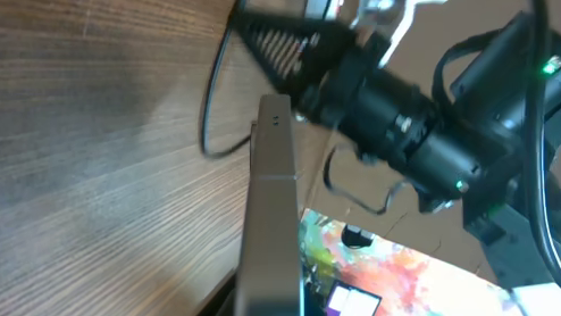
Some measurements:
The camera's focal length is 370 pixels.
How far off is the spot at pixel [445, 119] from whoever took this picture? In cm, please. approx. 25.4 centimeters
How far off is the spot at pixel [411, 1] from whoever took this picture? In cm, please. approx. 24.7 centimeters
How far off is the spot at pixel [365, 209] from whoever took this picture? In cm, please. approx. 91.5 centimeters
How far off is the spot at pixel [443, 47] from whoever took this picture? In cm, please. approx. 78.1 centimeters
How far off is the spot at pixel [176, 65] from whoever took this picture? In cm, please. approx. 23.1 centimeters
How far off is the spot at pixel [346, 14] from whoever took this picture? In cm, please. approx. 59.7 centimeters
